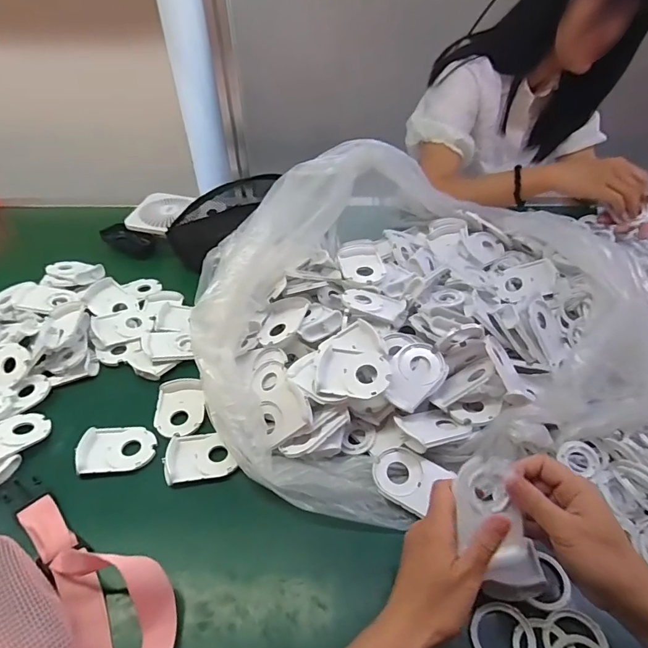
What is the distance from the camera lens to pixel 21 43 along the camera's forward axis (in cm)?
126.0

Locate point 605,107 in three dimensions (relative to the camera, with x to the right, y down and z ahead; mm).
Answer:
(904, -686, 1433)

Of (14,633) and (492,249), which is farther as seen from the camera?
(492,249)

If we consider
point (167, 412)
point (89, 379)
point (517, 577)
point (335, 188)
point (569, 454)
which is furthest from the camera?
point (335, 188)

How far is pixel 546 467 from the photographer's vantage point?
1.142 feet

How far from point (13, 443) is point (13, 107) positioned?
4.082ft

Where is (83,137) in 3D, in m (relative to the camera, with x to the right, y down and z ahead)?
(-0.751, -0.574, 1.420)

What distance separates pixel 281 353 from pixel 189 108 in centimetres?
95.9

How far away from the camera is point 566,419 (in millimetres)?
469

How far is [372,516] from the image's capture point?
41.3cm

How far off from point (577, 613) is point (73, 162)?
166.7 centimetres

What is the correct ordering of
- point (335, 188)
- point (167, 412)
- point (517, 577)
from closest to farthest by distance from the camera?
point (517, 577)
point (167, 412)
point (335, 188)

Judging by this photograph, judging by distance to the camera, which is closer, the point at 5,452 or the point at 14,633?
the point at 14,633

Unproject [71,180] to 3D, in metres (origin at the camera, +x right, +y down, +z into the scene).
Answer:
(-0.818, -0.458, 1.462)

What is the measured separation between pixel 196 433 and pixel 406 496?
0.833ft

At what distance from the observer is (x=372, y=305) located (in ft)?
1.80

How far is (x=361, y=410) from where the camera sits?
484mm

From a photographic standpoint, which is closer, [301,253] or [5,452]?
[5,452]

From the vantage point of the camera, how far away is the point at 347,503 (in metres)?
0.42

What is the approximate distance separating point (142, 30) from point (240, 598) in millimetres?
1464

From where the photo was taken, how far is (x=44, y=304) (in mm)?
663

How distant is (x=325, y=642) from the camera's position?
1.108 ft

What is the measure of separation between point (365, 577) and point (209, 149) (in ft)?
3.95
